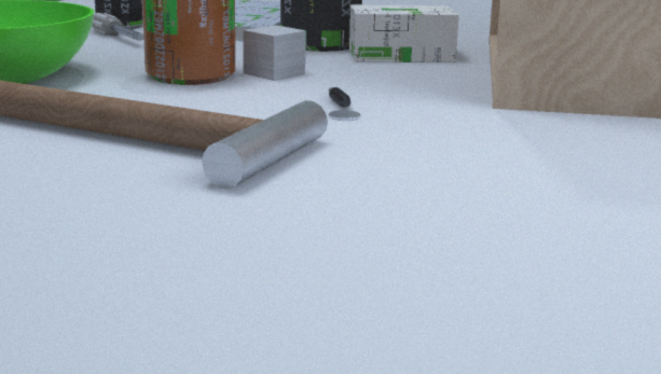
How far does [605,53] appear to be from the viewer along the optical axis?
0.65m

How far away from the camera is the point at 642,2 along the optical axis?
0.64m

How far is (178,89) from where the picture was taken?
2.352ft

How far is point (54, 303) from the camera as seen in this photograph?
1.197 feet

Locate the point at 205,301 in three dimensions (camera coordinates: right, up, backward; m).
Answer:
(-0.052, -0.047, -0.370)

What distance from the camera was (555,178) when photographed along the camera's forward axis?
528mm

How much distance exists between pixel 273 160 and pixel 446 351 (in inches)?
8.54

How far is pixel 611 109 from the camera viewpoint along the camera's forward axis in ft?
2.19

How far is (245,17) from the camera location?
0.97 m

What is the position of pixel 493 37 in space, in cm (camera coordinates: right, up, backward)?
(16.8, 15.5, -91.6)

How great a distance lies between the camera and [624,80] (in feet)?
2.16

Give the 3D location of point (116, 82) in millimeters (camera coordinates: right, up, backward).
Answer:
(-178, 87, -737)

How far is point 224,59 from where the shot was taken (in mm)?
737
